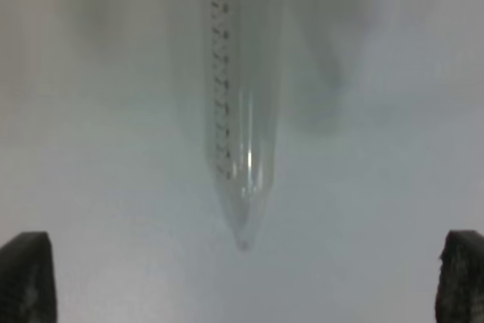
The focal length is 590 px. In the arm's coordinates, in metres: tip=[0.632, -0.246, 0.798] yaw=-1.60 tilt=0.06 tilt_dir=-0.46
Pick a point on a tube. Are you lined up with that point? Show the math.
Tube: pixel (245, 82)
Going straight down, the gripper lands at: (226, 170)
Gap right in the picture ≈ 0.005 m
Gap up in the picture ≈ 0.026 m
Picture right, in the arm's axes = (cos(yaw), sin(yaw)) = (cos(-1.60), sin(-1.60)) = (-0.029, -1.000)
Picture up, in the arm's axes = (-sin(yaw), cos(yaw)) = (1.000, -0.029)
Move = gap right * picture right + gap up * picture up = 0.005 * (-0.029, -1.000) + 0.026 * (1.000, -0.029) = (0.026, -0.006) m
Goal = tip + move = (0.632, -0.246) + (0.026, -0.006) = (0.658, -0.252) m
Length of the move = sqrt(0.026^2 + (-0.006)^2) = 0.027 m
Lined up (within 0.02 m)? 0.027 >= 0.02, so no
